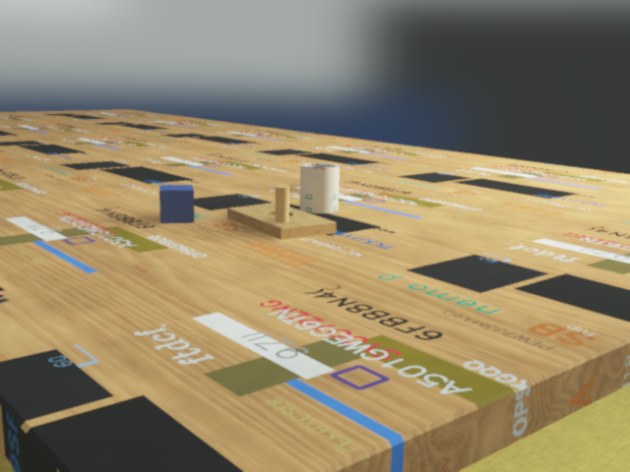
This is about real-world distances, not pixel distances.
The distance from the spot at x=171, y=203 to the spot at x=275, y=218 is 3.9 inches.
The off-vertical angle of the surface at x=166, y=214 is 0 deg.
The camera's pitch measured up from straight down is 77 deg.
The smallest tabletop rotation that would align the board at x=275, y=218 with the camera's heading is 33 deg.
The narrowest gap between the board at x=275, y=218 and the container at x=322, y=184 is 1.0 inches.
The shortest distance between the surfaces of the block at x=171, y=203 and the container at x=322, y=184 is 4.3 inches.
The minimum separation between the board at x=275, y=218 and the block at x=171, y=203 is 1.3 inches.
